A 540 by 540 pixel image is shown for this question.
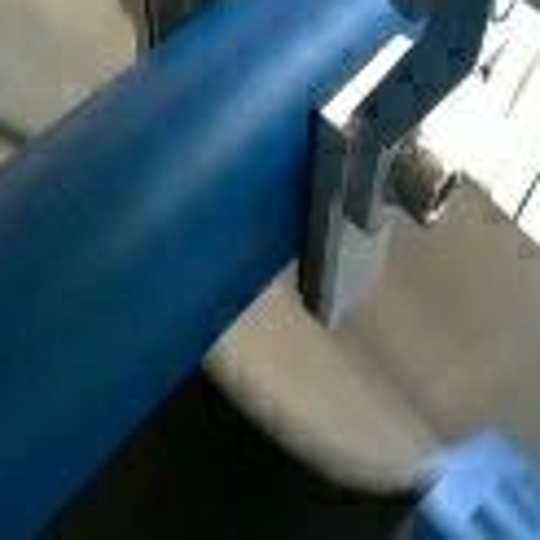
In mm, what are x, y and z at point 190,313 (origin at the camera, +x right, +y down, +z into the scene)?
(-13, 5, 112)

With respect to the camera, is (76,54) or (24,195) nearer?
(24,195)

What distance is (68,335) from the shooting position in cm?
9.7

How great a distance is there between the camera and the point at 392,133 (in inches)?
4.48

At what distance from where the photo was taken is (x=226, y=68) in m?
0.117

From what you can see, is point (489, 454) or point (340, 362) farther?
point (340, 362)

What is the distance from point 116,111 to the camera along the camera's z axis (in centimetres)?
11.2

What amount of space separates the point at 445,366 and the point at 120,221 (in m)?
0.490

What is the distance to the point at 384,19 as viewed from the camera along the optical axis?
0.443 ft

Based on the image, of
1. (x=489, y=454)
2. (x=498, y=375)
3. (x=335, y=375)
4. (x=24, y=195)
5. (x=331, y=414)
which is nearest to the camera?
(x=24, y=195)

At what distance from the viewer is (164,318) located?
10.8cm

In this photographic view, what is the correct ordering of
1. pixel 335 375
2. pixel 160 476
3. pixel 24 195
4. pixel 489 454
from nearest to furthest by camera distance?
pixel 24 195 → pixel 160 476 → pixel 489 454 → pixel 335 375

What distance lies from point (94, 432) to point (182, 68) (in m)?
0.048

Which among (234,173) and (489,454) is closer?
(234,173)

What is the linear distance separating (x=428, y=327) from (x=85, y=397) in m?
0.498

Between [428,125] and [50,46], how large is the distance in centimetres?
33.4

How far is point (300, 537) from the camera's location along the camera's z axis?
152 mm

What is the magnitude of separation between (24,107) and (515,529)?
29.4 cm

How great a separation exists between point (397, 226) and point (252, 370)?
0.260m

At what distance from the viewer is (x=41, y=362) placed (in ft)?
0.312

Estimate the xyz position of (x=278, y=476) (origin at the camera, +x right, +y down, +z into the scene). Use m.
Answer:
(0.002, 0.036, 0.156)

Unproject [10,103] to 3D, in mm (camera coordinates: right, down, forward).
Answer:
(-140, -68, 367)

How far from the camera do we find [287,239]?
12.7 cm
